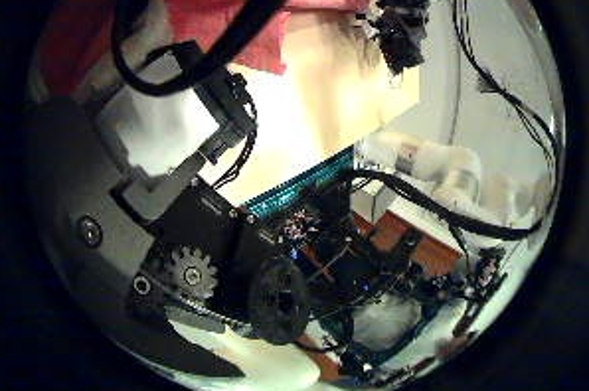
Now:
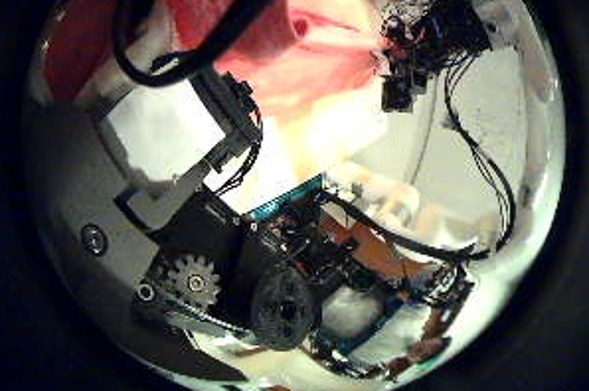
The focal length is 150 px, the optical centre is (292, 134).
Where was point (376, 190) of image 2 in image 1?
[430, 161]
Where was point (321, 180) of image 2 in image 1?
[352, 156]
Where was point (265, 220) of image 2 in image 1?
[281, 215]
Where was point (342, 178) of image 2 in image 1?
[382, 151]
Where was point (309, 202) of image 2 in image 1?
[337, 189]
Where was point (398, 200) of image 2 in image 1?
[462, 168]
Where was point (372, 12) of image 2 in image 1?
out of view
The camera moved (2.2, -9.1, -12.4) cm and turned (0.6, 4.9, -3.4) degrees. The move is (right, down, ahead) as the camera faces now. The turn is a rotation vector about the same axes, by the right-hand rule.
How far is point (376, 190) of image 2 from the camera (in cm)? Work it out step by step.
Same point in image 1: (430, 161)
Lens distortion: too large to triangulate
Depth ≈ 38.8 cm
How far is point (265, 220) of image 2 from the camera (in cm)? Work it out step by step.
Same point in image 1: (281, 215)
Lens distortion: too large to triangulate
Depth ≈ 45.7 cm
